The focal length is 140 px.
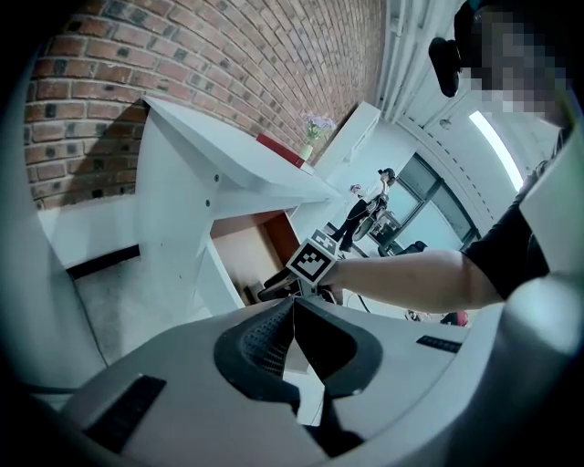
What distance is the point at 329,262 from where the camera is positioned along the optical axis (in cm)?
21.6

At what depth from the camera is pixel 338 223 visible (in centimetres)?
323.2

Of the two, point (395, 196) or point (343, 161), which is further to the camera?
point (395, 196)

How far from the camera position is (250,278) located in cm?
36.1

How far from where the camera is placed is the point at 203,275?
8.67 inches

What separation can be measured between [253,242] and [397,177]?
366.9 cm

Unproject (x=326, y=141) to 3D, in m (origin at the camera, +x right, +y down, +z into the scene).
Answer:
(0.466, -1.263, 1.675)

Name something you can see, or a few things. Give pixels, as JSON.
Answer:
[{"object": "person", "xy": [370, 197]}, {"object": "brick wall", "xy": [228, 63]}]

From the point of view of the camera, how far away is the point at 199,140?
9.7 cm

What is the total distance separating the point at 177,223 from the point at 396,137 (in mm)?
3800

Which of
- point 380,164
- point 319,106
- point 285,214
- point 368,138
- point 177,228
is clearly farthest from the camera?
point 380,164

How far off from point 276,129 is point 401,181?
325.1 cm

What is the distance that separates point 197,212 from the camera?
161mm

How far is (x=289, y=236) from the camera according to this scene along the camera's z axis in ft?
1.57

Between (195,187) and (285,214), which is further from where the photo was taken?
(285,214)

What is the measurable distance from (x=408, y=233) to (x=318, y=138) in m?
3.51

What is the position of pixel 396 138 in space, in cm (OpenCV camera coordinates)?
(226.6, -207.0, 222.2)

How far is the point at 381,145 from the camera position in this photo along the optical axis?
2394mm
